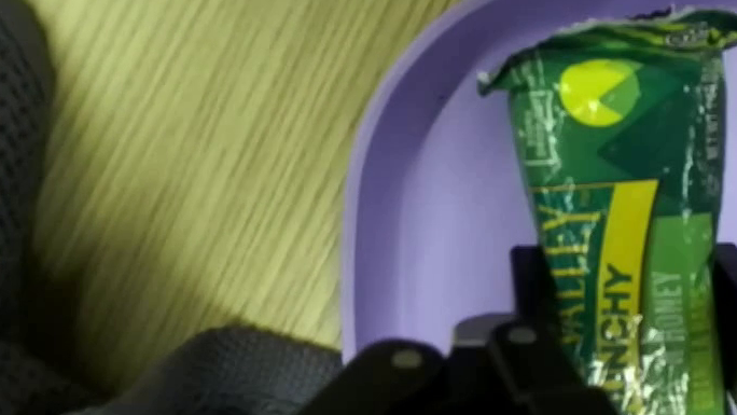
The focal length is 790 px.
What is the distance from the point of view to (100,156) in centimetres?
23.3

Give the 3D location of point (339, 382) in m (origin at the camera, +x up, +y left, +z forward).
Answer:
(-0.025, 0.004, 0.116)

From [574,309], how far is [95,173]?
143 millimetres

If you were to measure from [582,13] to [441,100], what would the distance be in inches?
1.81

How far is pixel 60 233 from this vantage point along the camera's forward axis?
0.24m

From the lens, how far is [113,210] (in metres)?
0.24

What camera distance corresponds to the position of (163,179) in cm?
23.4

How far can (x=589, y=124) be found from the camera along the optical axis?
0.15 meters

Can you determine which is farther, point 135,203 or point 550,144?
point 135,203

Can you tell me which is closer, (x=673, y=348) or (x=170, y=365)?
(x=673, y=348)

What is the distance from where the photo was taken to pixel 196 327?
24.4 cm

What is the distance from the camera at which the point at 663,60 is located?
148 millimetres

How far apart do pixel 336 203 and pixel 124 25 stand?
2.91 inches

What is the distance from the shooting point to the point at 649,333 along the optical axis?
15.4 centimetres

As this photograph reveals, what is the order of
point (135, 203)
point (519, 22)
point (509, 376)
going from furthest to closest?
point (135, 203)
point (519, 22)
point (509, 376)

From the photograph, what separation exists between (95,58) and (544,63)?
0.426ft

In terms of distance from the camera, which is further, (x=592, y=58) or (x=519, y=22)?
(x=519, y=22)

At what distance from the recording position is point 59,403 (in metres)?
0.21

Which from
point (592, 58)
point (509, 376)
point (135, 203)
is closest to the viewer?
point (509, 376)

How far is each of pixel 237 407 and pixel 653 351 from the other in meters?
0.13

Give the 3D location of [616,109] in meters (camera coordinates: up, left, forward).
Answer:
(0.019, -0.049, 0.150)

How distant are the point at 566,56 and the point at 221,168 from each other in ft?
0.38

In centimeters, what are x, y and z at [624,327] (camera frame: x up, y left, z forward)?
(-2.4, -5.2, 15.5)
